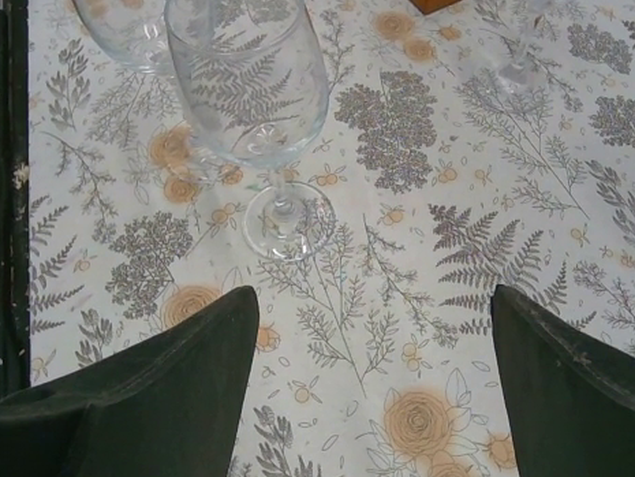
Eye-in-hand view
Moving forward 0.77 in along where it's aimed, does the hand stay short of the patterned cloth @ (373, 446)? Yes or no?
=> yes
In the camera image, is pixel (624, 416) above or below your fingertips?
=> below
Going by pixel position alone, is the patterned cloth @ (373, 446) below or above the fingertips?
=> below
